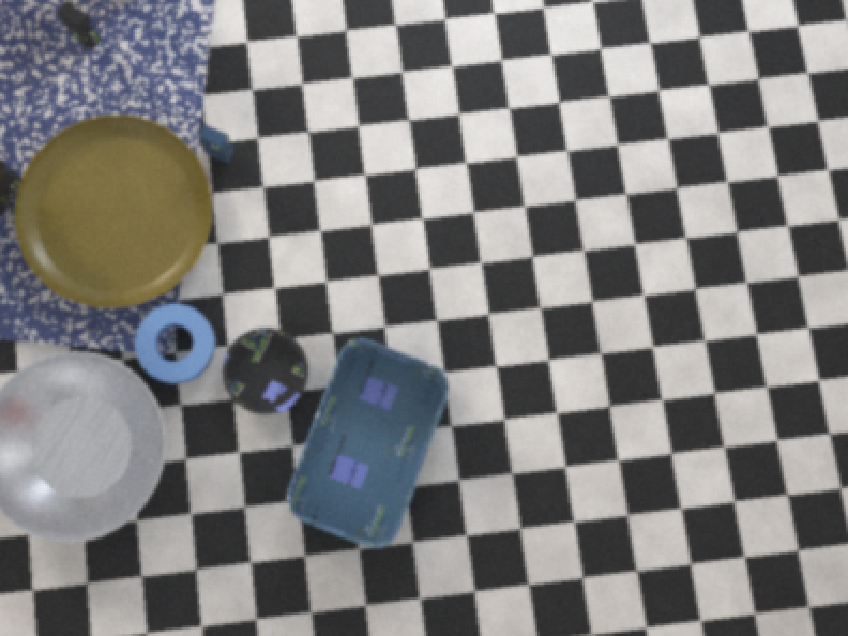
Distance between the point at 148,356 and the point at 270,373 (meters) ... 0.102m
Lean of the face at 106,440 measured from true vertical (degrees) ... 90 deg
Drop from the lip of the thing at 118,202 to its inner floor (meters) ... 0.014m
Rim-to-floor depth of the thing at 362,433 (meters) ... 0.045m
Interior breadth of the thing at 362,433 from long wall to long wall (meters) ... 0.089m
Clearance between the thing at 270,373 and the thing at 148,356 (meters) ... 0.011m
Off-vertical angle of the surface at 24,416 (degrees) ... 47 deg
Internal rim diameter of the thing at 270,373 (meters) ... 0.063m
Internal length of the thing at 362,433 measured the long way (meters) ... 0.148m
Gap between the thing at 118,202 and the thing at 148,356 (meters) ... 0.009m
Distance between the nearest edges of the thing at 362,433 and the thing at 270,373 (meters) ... 0.017m
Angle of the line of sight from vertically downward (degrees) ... 8 deg
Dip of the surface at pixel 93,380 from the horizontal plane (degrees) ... 44 deg
